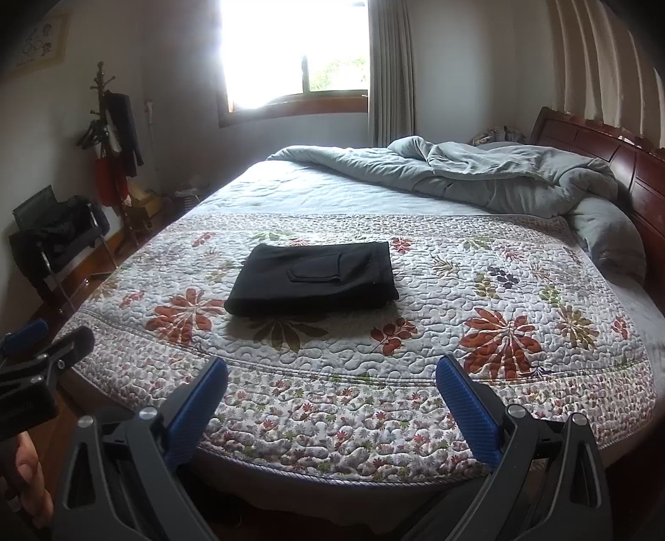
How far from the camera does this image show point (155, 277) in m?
0.58

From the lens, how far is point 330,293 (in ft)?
1.44

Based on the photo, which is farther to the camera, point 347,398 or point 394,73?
point 394,73

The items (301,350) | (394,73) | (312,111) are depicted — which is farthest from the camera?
(312,111)

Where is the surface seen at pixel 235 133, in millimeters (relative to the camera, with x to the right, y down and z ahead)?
(-906, -1292, 2074)

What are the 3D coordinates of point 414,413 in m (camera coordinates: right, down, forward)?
(0.109, 0.188, 0.293)

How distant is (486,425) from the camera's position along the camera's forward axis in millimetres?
62

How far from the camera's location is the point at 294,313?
1.484ft

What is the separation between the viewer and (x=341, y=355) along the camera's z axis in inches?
15.23

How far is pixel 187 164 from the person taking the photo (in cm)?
222.2

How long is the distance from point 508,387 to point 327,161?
1424 mm

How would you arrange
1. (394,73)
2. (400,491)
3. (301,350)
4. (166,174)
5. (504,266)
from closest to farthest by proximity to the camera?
(400,491) → (301,350) → (504,266) → (394,73) → (166,174)

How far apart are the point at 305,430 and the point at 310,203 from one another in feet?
2.84

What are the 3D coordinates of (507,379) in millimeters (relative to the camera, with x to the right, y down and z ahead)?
(273, 164, 307)

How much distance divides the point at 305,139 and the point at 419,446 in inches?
90.55

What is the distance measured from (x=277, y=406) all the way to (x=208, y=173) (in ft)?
8.44

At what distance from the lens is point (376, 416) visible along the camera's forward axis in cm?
29.6

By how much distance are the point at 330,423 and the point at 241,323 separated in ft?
0.81

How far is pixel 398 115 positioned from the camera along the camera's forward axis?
69.43 inches

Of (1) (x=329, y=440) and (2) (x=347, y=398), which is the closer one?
(1) (x=329, y=440)

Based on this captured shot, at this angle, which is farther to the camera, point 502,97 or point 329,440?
point 502,97

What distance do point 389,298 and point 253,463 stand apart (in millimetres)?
344

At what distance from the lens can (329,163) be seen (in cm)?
141.7
